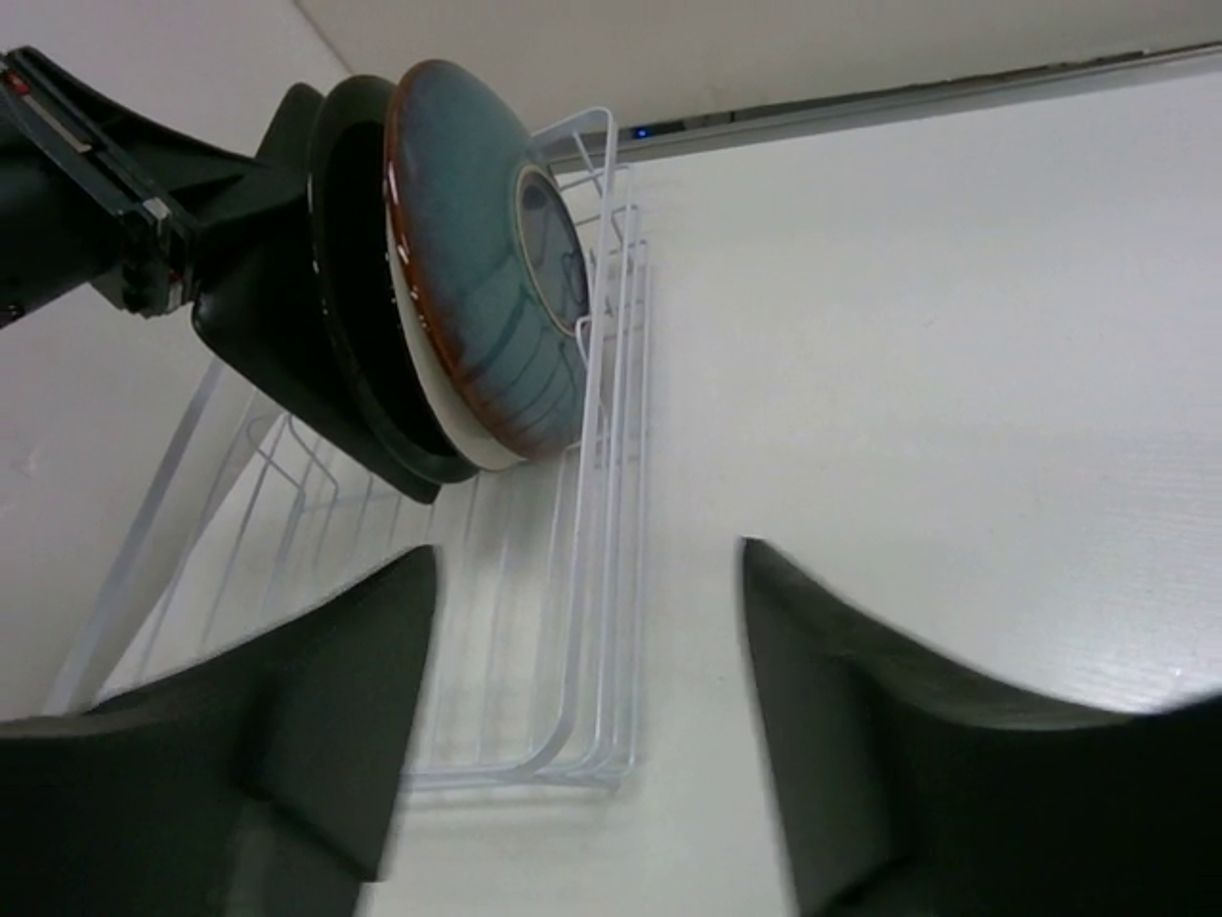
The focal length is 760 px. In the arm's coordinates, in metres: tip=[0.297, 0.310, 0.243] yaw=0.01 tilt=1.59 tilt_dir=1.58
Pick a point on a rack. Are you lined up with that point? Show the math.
Rack: at (573, 631)
Where the gripper would land if it went straight down: (848, 832)
Error right in the image: about -0.119 m
Error up in the image: about 0.110 m
Image right, in the arm's axes = (cos(yaw), sin(yaw)) = (cos(0.01), sin(0.01)) = (1.000, 0.010)
Image up, in the arm's axes = (-sin(yaw), cos(yaw)) = (-0.010, 1.000)
Move = error right * image right + error up * image up = -0.119 * (1.000, 0.010) + 0.110 * (-0.010, 1.000) = (-0.120, 0.109) m
Target = tip + move = (0.297, 0.310) + (-0.120, 0.109) = (0.177, 0.419) m
Distance to move = sqrt((-0.120)^2 + 0.109^2) = 0.162 m
Lined up (within 0.02 m)? 0.162 >= 0.02, so no
